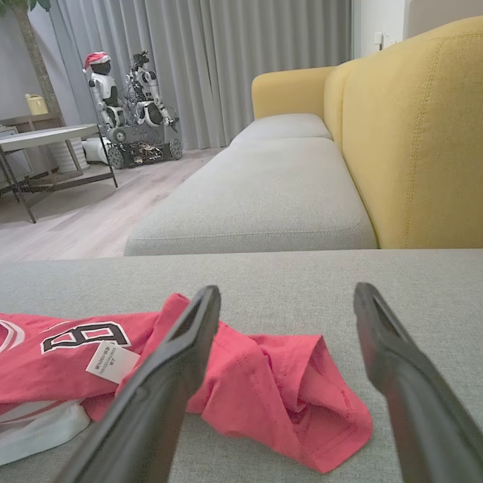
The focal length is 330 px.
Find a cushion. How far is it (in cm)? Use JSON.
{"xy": [268, 200], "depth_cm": 77.1}
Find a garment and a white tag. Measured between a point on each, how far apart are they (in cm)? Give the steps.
Garment: at (3, 403), depth ≈ 22.6 cm
White tag: at (113, 361), depth ≈ 26.2 cm
Gap across the image ≈ 6.6 cm
Depth gap = 26.2 − 22.6 = 3.6 cm
Straight-line distance = √(gap across the image² + depth gap²) = √(6.6² + 3.6²) = 7.5 cm
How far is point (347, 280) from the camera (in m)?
0.41
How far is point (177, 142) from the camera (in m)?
3.35
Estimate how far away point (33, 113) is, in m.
2.67
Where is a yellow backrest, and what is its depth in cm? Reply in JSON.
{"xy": [471, 108], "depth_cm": 49.7}
